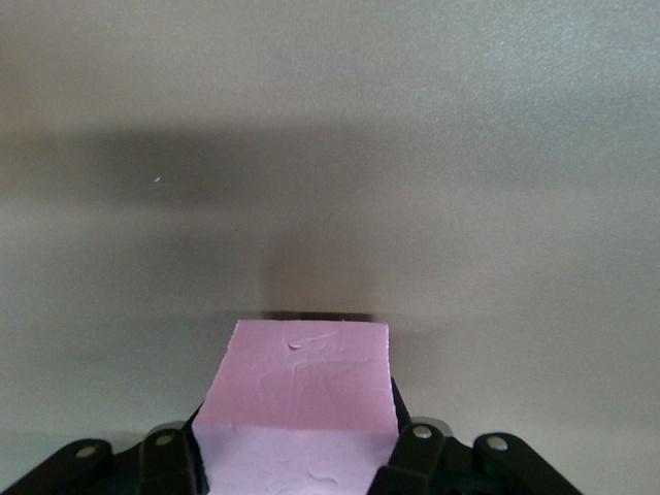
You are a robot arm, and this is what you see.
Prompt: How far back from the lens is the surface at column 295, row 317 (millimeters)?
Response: The surface at column 295, row 317 sits 180 millimeters from the camera.

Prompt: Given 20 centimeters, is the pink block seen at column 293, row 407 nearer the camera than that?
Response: Yes.

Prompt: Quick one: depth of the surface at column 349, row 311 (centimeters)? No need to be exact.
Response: The distance from the camera to the surface at column 349, row 311 is 18 centimeters.

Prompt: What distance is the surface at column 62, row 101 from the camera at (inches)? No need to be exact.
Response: The surface at column 62, row 101 appears at a camera distance of 6 inches.

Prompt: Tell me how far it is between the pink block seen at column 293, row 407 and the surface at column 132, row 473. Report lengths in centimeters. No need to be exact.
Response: The actual distance between the pink block seen at column 293, row 407 and the surface at column 132, row 473 is close to 5 centimeters.

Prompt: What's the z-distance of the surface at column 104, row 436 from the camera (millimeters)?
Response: The surface at column 104, row 436 has a depth from the camera of 218 millimeters.

